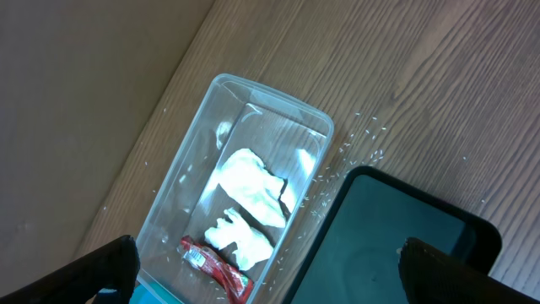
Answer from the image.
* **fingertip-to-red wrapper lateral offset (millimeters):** left: 108
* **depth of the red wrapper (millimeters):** 439
